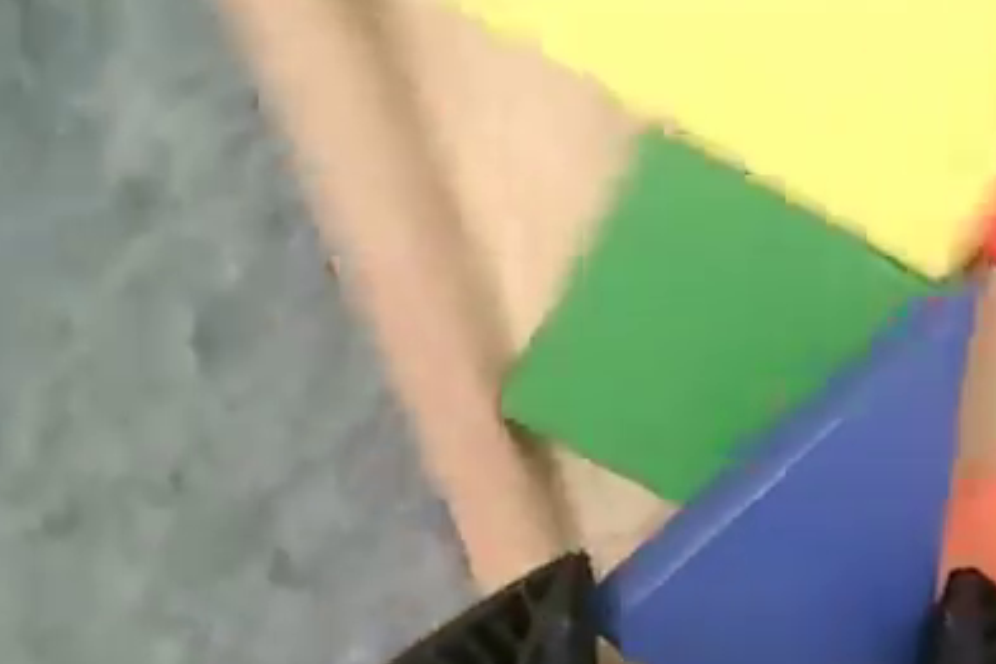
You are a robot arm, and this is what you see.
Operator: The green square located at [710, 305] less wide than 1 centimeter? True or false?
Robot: false
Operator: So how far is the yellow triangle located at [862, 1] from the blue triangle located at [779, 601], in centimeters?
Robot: 6.1 centimeters
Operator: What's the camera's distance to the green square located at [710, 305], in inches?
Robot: 4.9 inches
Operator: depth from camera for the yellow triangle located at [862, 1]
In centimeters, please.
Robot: 11.1 centimeters
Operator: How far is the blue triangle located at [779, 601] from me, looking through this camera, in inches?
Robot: 4.8 inches
